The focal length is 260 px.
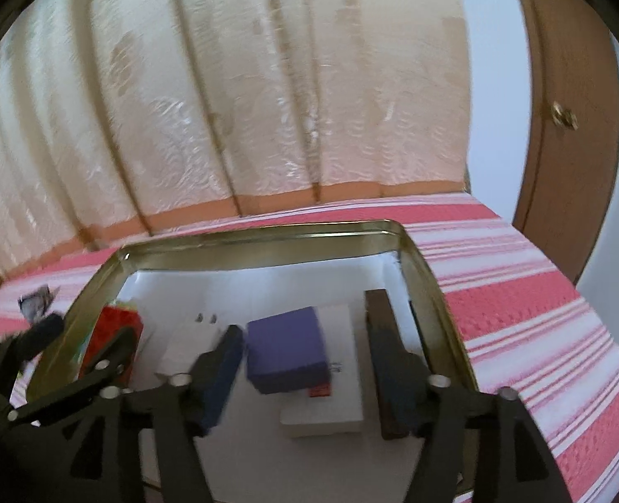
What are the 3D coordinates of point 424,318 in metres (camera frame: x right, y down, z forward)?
(0.079, 0.045, 0.156)

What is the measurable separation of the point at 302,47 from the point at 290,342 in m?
0.30

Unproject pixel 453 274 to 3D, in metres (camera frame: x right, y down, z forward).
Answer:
(0.141, 0.022, 0.220)

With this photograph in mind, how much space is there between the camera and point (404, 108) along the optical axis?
0.28 metres

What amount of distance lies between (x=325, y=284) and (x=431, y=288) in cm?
9.4

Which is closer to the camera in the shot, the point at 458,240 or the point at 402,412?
the point at 402,412

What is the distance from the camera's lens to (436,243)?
0.875ft

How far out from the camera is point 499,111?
348 mm

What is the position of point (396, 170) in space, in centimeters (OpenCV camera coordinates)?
(12.8, -12.1, 34.6)

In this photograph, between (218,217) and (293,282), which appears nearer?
(293,282)

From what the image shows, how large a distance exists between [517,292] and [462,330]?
91mm

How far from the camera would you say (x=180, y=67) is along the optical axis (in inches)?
8.45

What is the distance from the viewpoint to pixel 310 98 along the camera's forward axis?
0.27 metres

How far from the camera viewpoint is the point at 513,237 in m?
0.26

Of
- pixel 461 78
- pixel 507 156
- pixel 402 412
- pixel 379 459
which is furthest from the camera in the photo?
pixel 507 156

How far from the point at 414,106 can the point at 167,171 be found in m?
0.34

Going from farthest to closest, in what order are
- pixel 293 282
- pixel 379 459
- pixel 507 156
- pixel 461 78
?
pixel 507 156
pixel 461 78
pixel 293 282
pixel 379 459

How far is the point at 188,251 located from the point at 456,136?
1.281ft

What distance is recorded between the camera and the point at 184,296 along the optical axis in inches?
8.49

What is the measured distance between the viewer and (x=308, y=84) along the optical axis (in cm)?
25.8

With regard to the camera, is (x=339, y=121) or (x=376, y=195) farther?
(x=376, y=195)

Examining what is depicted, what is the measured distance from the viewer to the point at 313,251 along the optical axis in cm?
23.0

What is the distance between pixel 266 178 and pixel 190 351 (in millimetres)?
251
